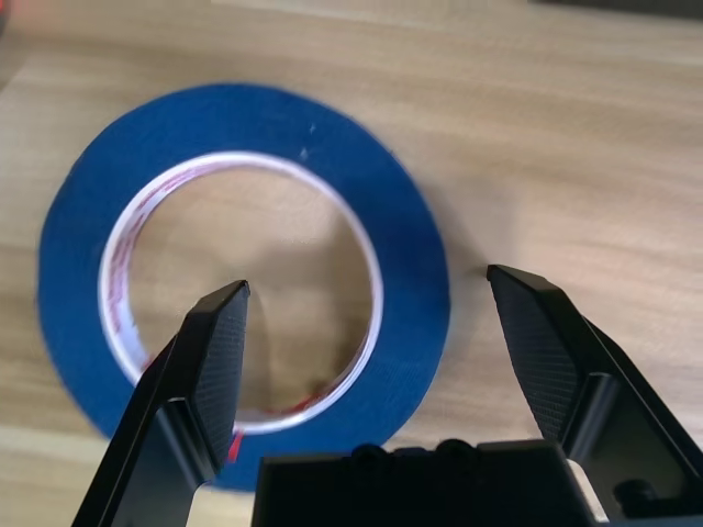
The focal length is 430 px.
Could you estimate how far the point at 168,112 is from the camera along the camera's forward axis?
14.9 cm

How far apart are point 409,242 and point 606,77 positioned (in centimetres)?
8.8

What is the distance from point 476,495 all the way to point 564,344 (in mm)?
42

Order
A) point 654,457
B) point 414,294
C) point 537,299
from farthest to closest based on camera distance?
point 414,294, point 537,299, point 654,457

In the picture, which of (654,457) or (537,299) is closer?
(654,457)

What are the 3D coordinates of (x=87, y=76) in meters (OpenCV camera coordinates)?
(-0.092, -0.066, 0.152)

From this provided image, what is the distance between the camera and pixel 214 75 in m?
0.15

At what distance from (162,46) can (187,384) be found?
12.7 centimetres

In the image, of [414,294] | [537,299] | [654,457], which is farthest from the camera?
[414,294]

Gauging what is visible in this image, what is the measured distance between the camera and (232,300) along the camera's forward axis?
4.38 inches

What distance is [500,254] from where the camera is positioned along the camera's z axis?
0.488 feet

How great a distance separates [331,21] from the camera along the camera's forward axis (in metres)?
0.15

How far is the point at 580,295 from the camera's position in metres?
0.15

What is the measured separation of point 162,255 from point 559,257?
140mm

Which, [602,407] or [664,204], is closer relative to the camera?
[602,407]

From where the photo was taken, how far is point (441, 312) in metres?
0.15

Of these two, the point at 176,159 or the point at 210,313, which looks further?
the point at 176,159

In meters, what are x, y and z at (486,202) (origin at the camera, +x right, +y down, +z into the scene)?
(0.048, -0.021, 0.148)

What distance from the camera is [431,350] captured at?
0.15 m

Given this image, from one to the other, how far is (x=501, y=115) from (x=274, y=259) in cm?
9.3

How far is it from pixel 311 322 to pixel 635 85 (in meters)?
0.14

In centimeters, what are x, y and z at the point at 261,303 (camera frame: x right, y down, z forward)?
(-3.0, 1.4, 15.4)

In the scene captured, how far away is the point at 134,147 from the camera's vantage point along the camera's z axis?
150 mm
